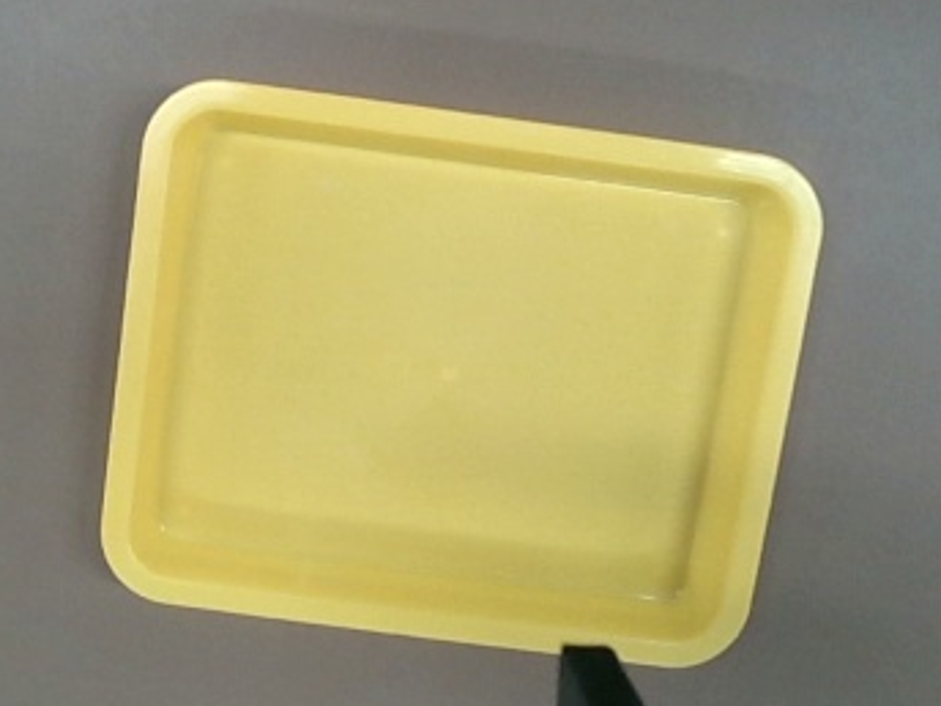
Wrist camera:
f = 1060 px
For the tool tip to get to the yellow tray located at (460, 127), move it 7.7 cm right, 9.4 cm up and 36.0 cm forward.
